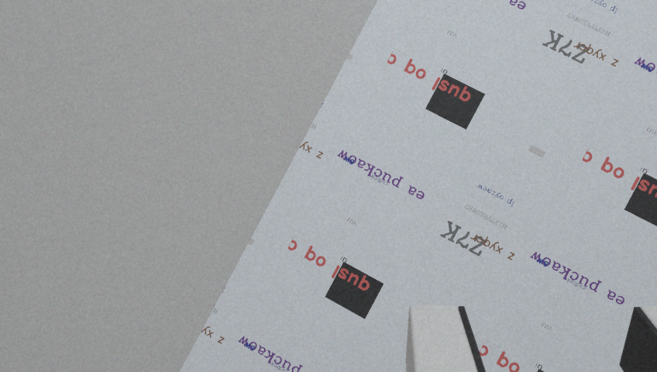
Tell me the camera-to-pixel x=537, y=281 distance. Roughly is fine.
196 millimeters
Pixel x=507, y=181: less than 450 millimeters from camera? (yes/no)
Yes
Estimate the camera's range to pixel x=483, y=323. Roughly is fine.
197 millimeters
